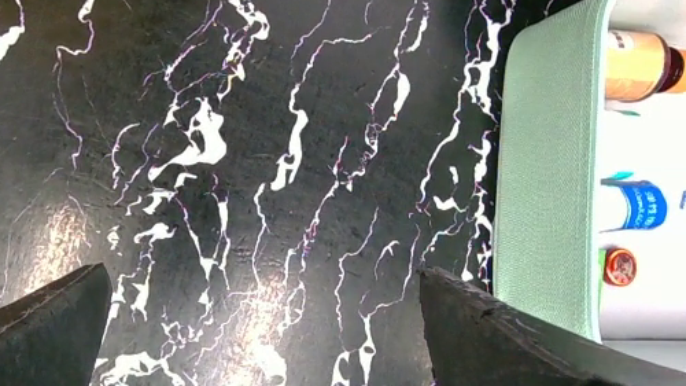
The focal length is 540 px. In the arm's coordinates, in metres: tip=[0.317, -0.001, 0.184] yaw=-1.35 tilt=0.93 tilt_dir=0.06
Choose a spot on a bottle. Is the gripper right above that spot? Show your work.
Bottle: at (645, 65)
Spot straight below the gripper: (205, 252)
Error right in the picture ≈ 0.261 m
Error up in the picture ≈ 0.116 m
Picture right, in the arm's axes = (cos(yaw), sin(yaw)) = (cos(-1.35), sin(-1.35)) = (0.219, -0.976)
Picture up, in the arm's axes = (-sin(yaw), cos(yaw)) = (0.976, 0.219)
Move = error right × picture right + error up × picture up = 0.261 × (0.219, -0.976) + 0.116 × (0.976, 0.219) = (0.170, -0.229) m
Goal = tip + move = (0.317, -0.001) + (0.170, -0.229) = (0.487, -0.230) m
Length of the move = √(0.170² + (-0.229)²) = 0.285 m
Lined up (within 0.02 m)? 0.285 ≥ 0.02, so no
